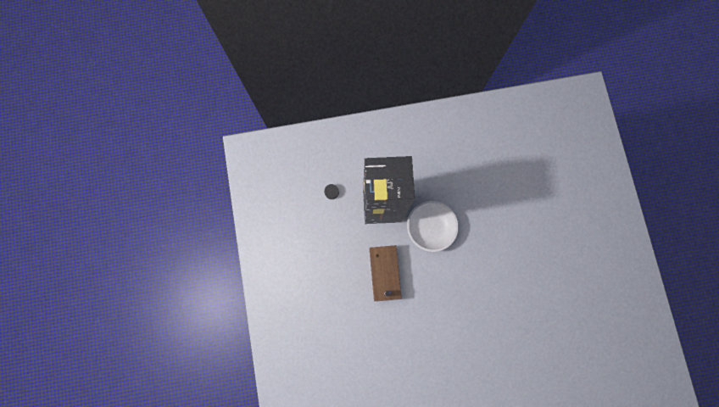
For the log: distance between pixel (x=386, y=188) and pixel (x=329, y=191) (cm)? 20.4
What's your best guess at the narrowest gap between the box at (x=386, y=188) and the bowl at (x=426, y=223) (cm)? 0.8
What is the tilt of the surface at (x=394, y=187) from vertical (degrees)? 90
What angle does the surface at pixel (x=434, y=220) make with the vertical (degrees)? 89
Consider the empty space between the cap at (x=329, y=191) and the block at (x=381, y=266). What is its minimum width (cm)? 9.6
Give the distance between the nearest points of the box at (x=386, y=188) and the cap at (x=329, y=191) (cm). 3.8
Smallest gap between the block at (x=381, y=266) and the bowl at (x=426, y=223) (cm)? 2.4
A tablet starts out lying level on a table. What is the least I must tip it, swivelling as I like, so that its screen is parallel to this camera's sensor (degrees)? 11
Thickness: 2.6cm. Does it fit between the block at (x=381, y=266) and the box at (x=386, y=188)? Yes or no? yes
